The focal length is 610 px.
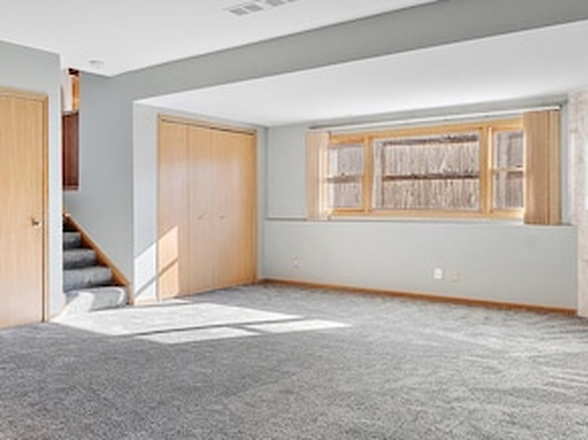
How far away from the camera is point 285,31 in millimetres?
4907

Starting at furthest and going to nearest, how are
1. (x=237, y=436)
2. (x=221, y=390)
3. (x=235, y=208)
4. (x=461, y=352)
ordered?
1. (x=235, y=208)
2. (x=461, y=352)
3. (x=221, y=390)
4. (x=237, y=436)

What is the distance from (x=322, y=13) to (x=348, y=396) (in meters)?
2.66

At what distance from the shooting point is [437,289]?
719cm

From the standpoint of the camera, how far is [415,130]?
24.4ft

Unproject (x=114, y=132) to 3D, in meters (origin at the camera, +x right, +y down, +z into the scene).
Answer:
(-1.99, -0.97, 6.47)

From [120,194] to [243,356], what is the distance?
2.93 meters

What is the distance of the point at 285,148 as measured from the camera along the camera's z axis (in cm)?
829

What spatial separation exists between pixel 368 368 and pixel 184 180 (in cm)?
373

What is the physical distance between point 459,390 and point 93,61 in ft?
13.9

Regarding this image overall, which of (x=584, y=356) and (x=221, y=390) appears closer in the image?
(x=221, y=390)

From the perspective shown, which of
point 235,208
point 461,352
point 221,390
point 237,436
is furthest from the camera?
point 235,208

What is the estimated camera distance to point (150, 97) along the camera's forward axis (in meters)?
6.12

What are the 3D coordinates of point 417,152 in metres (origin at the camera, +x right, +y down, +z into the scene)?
(1.40, -0.81, 7.58)

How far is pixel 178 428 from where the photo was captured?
9.43 ft

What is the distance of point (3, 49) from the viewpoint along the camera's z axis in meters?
4.83

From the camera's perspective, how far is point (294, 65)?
16.4ft

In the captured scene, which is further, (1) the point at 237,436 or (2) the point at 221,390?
(2) the point at 221,390

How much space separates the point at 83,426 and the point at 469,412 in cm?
194

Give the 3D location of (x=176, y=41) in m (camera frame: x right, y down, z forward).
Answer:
(-1.01, -1.52, 5.06)

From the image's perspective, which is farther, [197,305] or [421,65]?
[197,305]

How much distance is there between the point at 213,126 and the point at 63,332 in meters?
3.47

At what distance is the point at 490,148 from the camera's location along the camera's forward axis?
7084 millimetres
